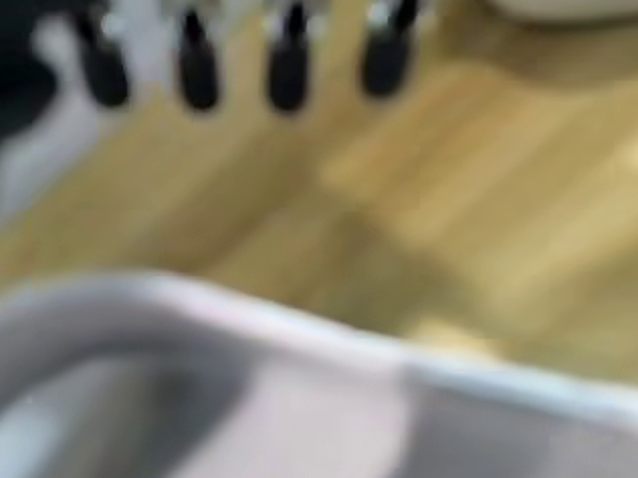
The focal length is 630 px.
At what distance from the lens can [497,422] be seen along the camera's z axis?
0.521 feet

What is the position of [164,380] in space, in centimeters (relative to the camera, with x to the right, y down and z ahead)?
(-4.9, 4.5, 20.0)

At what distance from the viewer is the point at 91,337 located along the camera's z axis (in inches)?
7.46

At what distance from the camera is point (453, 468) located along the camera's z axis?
0.542ft

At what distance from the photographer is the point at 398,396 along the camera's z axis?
17.4 centimetres

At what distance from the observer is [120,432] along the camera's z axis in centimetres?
20.1

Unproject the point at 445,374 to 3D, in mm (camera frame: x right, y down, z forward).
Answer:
(30, 33, 159)

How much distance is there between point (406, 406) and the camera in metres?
0.17

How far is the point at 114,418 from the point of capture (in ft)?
0.66

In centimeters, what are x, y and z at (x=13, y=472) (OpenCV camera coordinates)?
(-9.7, 7.4, 19.7)

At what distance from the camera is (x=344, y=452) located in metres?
0.18

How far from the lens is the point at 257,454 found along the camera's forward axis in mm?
187

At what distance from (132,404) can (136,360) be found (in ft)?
0.05

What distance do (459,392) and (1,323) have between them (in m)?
0.13

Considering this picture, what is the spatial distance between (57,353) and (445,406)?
11.5 centimetres

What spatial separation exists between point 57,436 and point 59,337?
37mm

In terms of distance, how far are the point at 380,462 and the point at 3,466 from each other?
0.12m
